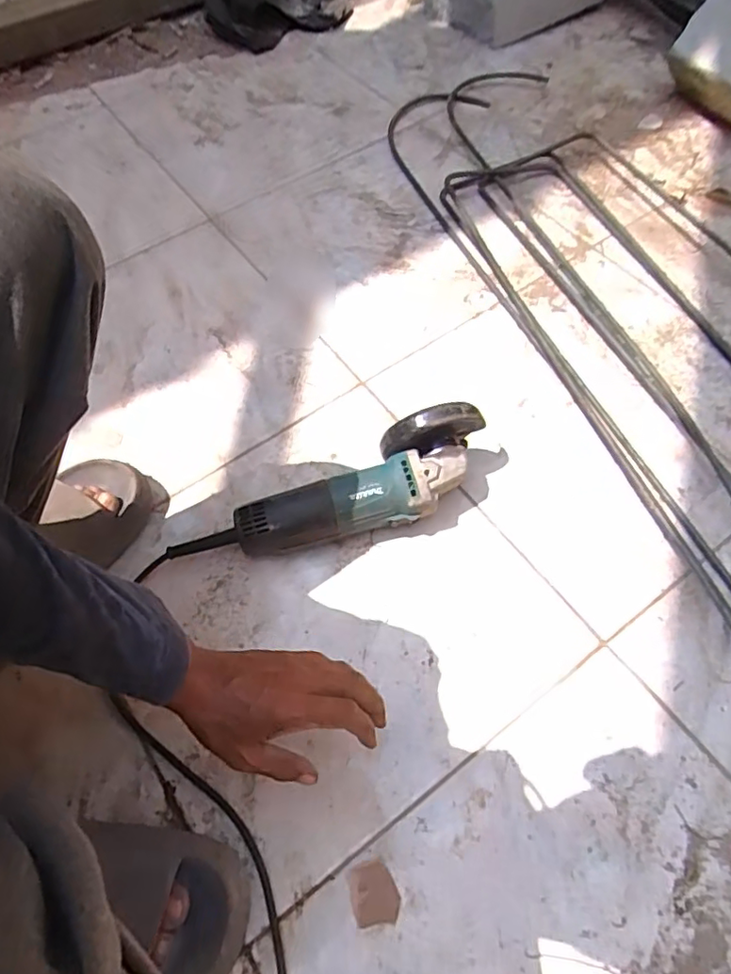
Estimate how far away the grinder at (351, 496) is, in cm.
59.2
